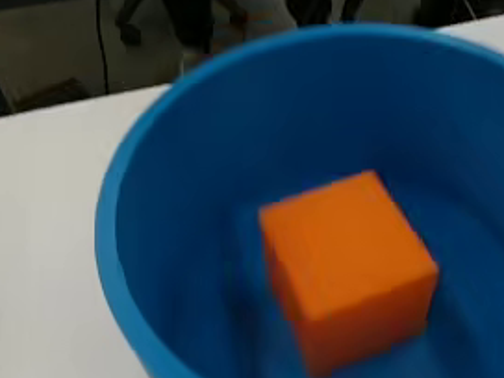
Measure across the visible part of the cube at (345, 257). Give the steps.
Physical size ~ 7.3 cm
Edge pixels: (316, 190), (386, 350)
Apparent size = sqrt((386 - 316)**2 + (350 - 190)**2) = 175 px
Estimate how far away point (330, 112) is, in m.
0.258
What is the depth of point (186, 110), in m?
0.219
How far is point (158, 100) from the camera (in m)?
0.211
